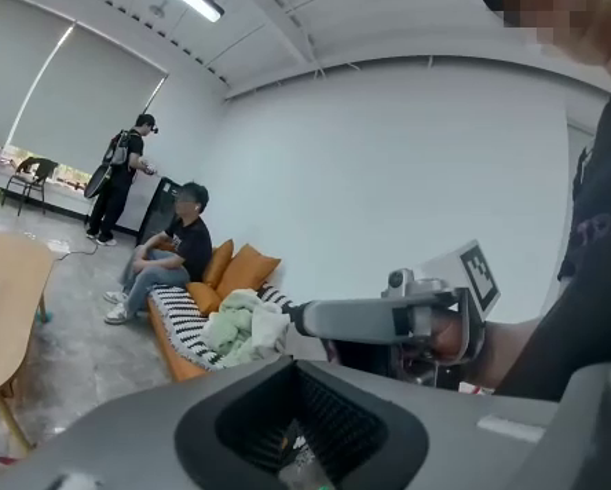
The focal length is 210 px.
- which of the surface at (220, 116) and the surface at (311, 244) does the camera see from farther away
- The surface at (220, 116) sits farther back.
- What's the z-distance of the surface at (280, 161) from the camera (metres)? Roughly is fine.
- The camera is 1.9 m from the surface at (280, 161).
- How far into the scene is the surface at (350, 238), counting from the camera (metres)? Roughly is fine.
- 1.3 m or so.
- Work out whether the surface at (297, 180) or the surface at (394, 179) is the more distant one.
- The surface at (297, 180), I'd say.
